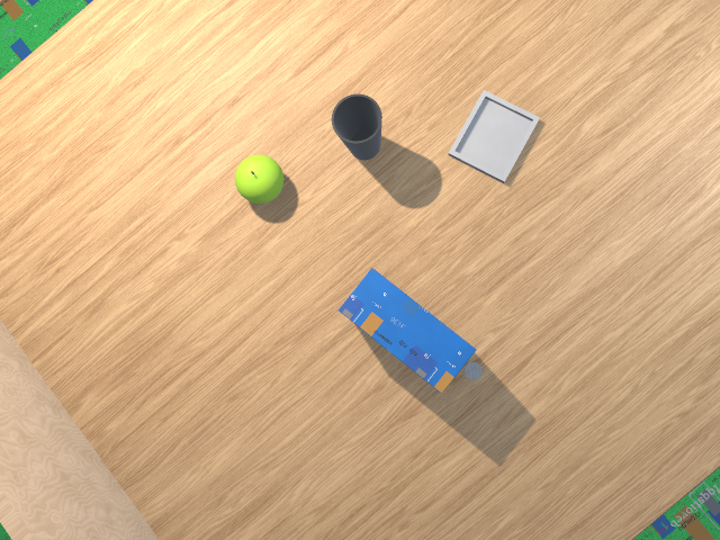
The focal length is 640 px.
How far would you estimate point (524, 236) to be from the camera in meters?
0.908

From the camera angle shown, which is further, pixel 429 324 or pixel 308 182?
pixel 308 182

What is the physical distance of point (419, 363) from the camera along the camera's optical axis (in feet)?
2.637

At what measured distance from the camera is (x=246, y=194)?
0.902 meters

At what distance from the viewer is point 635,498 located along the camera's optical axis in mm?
857

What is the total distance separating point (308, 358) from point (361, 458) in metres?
0.158

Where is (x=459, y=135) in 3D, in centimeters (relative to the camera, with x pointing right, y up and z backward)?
(14.3, 19.3, -92.2)

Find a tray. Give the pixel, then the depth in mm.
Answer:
(493, 136), 925 mm

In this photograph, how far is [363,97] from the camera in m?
0.836

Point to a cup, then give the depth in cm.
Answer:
(359,125), 92.4 cm

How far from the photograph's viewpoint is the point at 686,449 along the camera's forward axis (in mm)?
857

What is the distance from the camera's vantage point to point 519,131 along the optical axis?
36.29 inches

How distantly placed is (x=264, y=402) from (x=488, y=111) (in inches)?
20.85

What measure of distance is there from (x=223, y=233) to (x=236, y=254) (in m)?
0.039

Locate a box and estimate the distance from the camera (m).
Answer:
[407, 330], 0.810 m

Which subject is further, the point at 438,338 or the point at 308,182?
the point at 308,182

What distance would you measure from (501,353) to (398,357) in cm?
17.2

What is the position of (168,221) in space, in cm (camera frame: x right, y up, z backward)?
(-28.9, 7.4, -96.4)

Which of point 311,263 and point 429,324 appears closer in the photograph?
point 429,324

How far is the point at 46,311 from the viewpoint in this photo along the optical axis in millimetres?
968
